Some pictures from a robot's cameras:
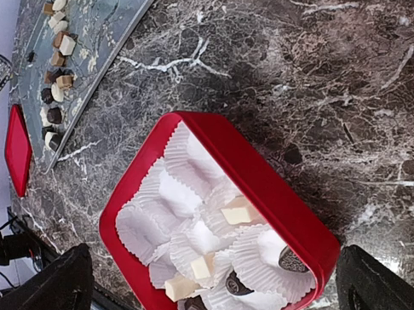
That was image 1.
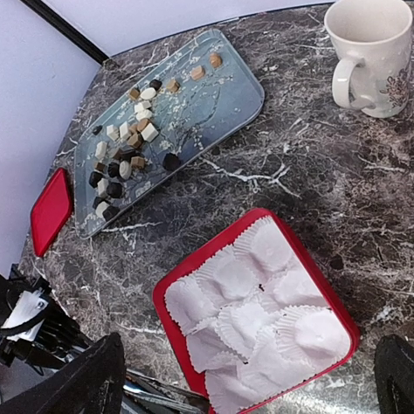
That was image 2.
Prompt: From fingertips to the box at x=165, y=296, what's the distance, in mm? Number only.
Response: 295

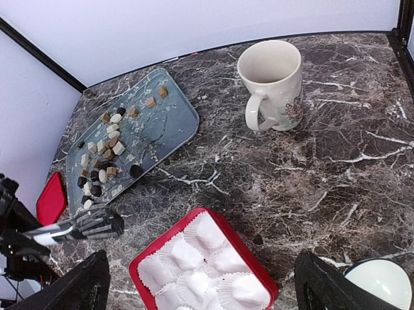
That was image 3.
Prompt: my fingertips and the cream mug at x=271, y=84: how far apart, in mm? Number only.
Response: 238

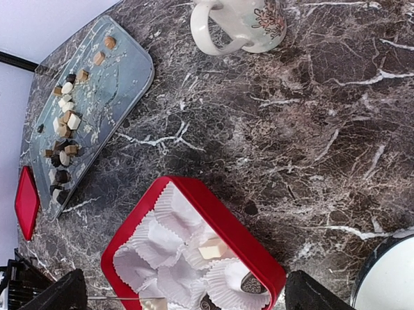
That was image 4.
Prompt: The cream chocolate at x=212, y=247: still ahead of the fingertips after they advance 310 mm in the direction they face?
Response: no

